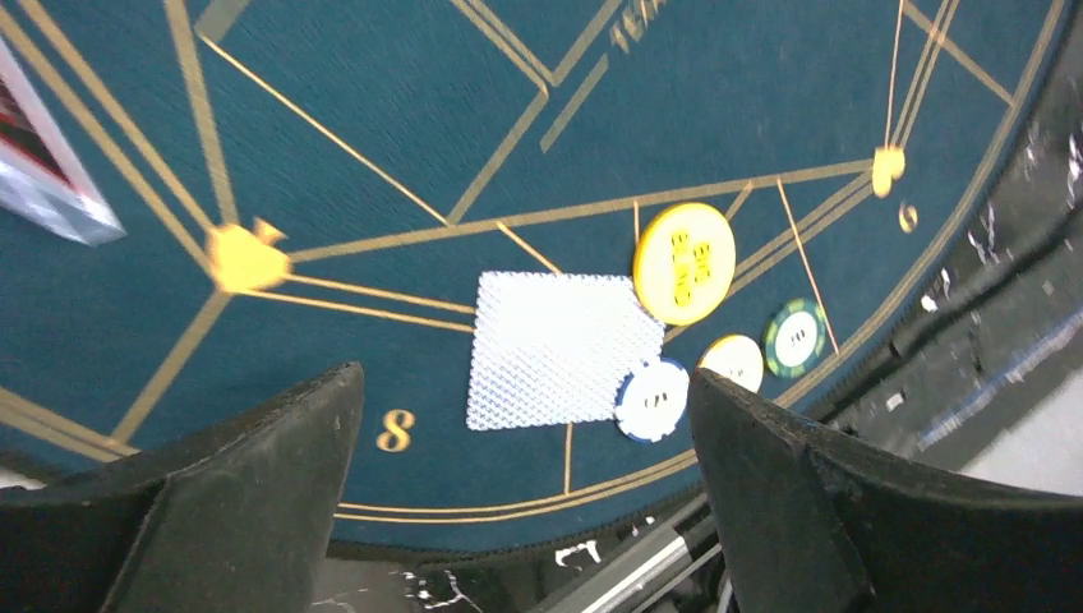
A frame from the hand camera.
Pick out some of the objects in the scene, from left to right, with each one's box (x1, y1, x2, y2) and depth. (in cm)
- white blue poker chip: [614, 359, 690, 443], 25.1 cm
- yellow white poker chip: [632, 203, 736, 326], 23.4 cm
- green poker chip: [764, 299, 826, 378], 27.7 cm

